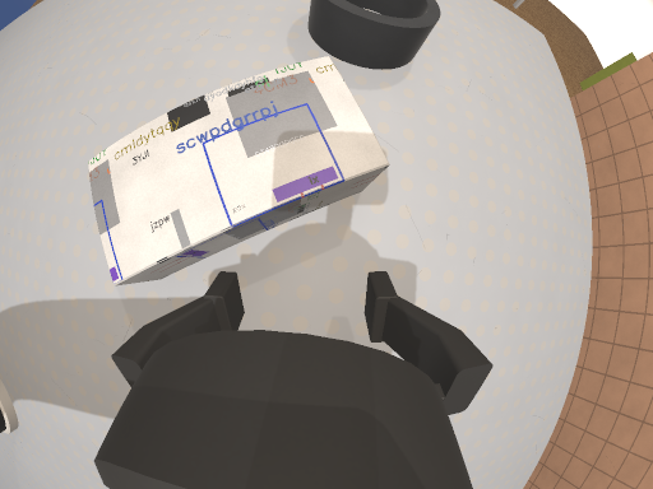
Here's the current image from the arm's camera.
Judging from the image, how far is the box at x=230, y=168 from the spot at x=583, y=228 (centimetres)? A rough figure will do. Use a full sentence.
As the crow flies, the box at x=230, y=168 to the spot at x=583, y=228 is 35 centimetres.

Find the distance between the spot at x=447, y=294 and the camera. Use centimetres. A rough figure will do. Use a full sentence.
The z-distance from the camera to the spot at x=447, y=294 is 16 centimetres.

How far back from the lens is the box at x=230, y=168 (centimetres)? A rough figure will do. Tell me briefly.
The box at x=230, y=168 is at a depth of 10 centimetres.

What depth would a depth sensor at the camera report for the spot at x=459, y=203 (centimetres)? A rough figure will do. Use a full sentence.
Along the camera's viewing axis, the spot at x=459, y=203 is 17 centimetres out.

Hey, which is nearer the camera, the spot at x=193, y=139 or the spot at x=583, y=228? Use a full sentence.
Of the spot at x=193, y=139 and the spot at x=583, y=228, the lower depth value goes to the spot at x=193, y=139.

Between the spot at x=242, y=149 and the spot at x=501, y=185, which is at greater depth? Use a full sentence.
Seen from the camera, of the spot at x=242, y=149 and the spot at x=501, y=185 the further one is the spot at x=501, y=185.

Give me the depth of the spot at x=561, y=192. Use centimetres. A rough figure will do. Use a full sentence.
The spot at x=561, y=192 appears at a camera distance of 19 centimetres.

